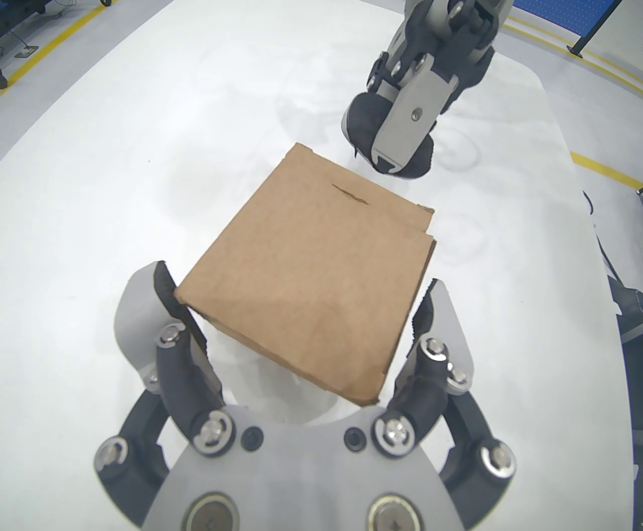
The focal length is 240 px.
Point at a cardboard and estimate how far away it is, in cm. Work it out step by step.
Location: (313, 277)
Endpoints: (228, 224), (407, 314)
Apparent size = √((407 − 228)² + (314 − 224)²) = 200 px
True size ≈ 8.3 cm
Depth = focal length × true size / apparent size = 240 × 8.3 / 200 = 10.0 cm
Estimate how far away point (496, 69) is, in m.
0.357
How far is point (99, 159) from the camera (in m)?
0.195
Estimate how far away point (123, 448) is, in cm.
6.0
